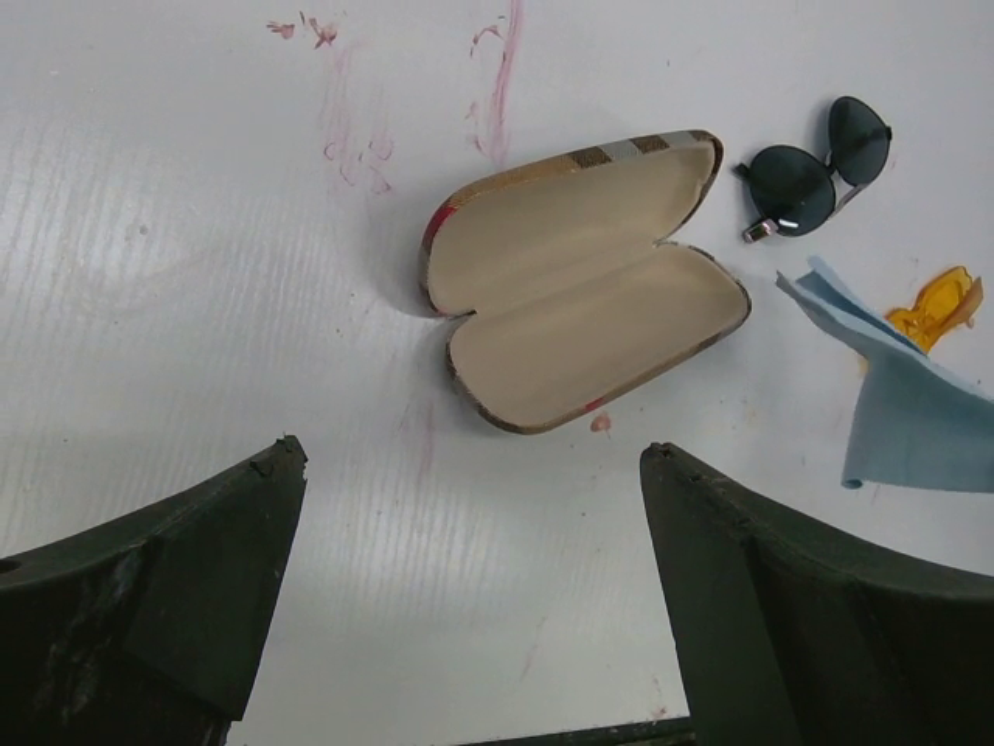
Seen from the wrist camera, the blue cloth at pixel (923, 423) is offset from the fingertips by 19 cm right.
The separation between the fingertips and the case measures 16 cm.
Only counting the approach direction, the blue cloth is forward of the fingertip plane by 7 cm.
